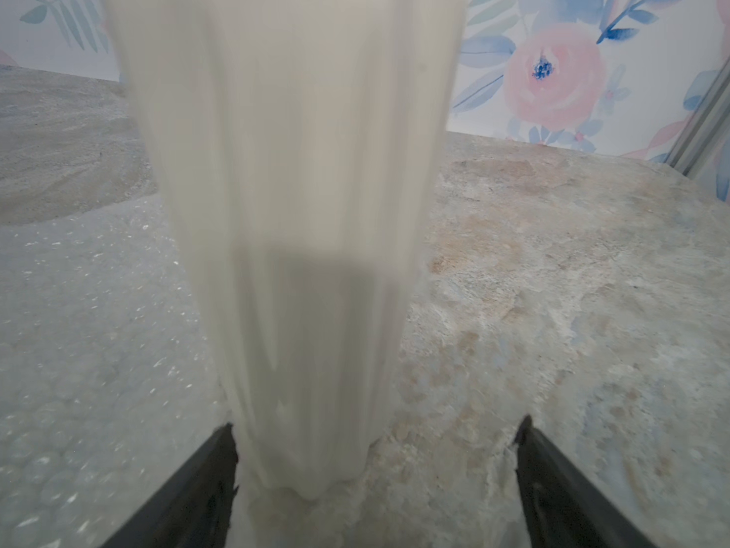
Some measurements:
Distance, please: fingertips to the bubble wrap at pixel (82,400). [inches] 5.5
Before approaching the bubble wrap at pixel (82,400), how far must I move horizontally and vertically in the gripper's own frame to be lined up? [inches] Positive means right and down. (-5.2, 1.0)
